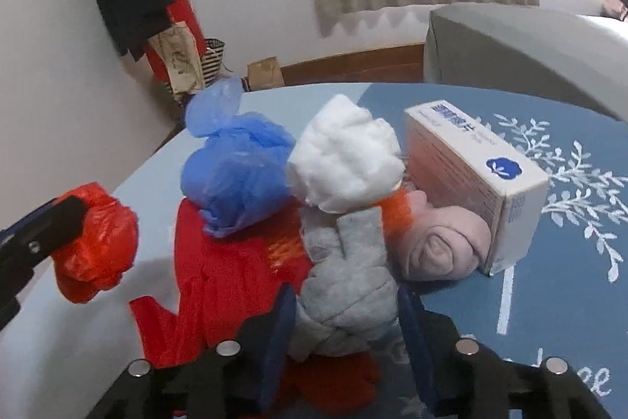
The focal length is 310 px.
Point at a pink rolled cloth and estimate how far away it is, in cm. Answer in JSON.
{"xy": [442, 250], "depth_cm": 12.4}
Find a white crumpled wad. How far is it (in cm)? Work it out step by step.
Location: (347, 164)
Opposite edges: (301, 135), (393, 192)
Apparent size = sqrt((393 - 301)^2 + (192 - 135)^2) = 108 px
Actual size: about 4.1 cm
Distance from the camera = focal length * actual size / apparent size = 310 * 4.1 / 108 = 11.8 cm
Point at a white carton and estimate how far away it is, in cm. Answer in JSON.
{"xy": [477, 169], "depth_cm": 13.3}
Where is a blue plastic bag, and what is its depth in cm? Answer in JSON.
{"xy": [241, 174], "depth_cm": 13.5}
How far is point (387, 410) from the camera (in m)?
0.114
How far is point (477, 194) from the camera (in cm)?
13.5
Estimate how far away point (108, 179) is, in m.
1.032
